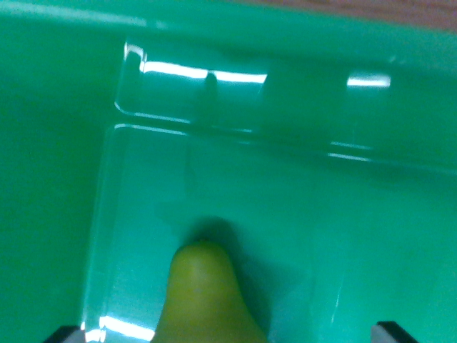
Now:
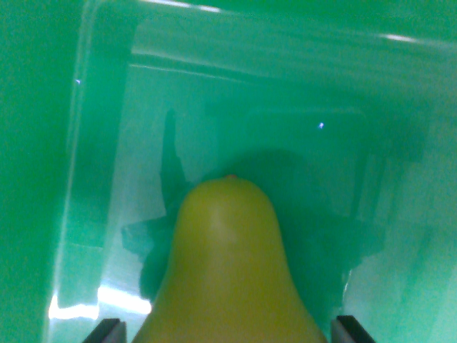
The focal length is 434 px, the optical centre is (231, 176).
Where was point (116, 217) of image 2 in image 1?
[124, 263]
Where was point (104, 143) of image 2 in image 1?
[117, 217]
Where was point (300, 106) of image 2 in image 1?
[238, 192]
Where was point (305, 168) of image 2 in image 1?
[243, 230]
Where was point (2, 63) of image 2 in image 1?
[62, 181]
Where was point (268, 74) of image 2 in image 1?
[218, 173]
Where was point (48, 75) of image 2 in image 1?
[85, 179]
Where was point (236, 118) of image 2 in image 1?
[200, 199]
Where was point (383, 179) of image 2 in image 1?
[291, 235]
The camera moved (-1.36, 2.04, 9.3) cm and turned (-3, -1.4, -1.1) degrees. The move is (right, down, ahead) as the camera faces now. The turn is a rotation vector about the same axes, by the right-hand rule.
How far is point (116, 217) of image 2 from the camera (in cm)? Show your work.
Same point in image 1: (124, 263)
Lens distortion: small
With the camera's turn undone = (124, 263) rotated by (3, 1.4, 1.1) degrees = (135, 237)
Parallax in y = 237 - 217 = 20 px
Pixels from centre = 237 - 176 = 61 px
Depth = (focal length * move down - pixels from centre * move ahead) / parallax = (434 * 2.04 - 61 * 9.3) / 20 = (885.36 - 567.3) / 20 = 318.06 / 20 = 15.9 cm
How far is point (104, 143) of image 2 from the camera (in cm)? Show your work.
Same point in image 1: (117, 217)
Lens distortion: small
With the camera's turn undone = (117, 217) rotated by (3, 1.4, 1.1) degrees = (128, 192)
Parallax in y = 192 - 143 = 49 px
Pixels from centre = 192 - 176 = 16 px
Depth = (focal length * move down - pixels from centre * move ahead) / parallax = (434 * 2.04 - 16 * 9.3) / 49 = (885.36 - 148.8) / 49 = 736.56 / 49 = 15.0 cm
